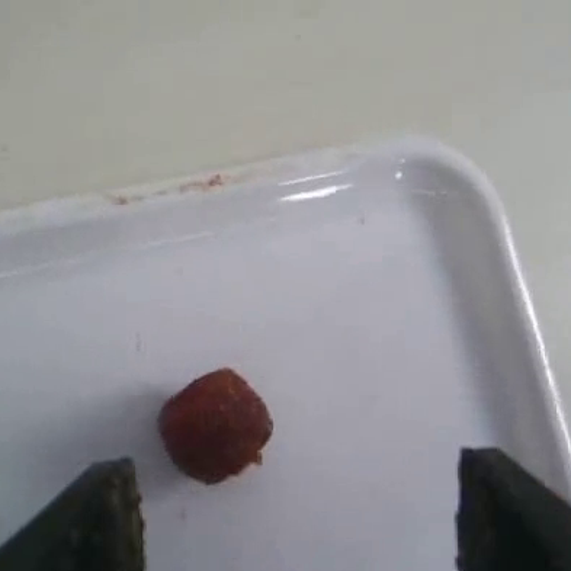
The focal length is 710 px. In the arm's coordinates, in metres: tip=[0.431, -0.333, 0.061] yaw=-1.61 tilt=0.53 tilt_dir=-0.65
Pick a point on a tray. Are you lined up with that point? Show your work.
Tray: at (6, 349)
Going straight down, the gripper lands at: (221, 463)
Gap right in the picture ~ -0.050 m
Gap up in the picture ~ 0.027 m
Picture right, in the arm's axes = (cos(yaw), sin(yaw)) = (cos(-1.61), sin(-1.61)) = (-0.039, -0.999)
Picture up, in the arm's axes = (-sin(yaw), cos(yaw)) = (0.999, -0.039)
Move = gap right * picture right + gap up * picture up = -0.050 * (-0.039, -0.999) + 0.027 * (0.999, -0.039) = (0.029, 0.049) m
Goal = tip + move = (0.431, -0.333) + (0.029, 0.049) = (0.460, -0.284) m
Distance to move = sqrt(0.029**2 + 0.049**2) = 0.057 m
Lined up (within 0.02 m)? 0.057 >= 0.02, so no
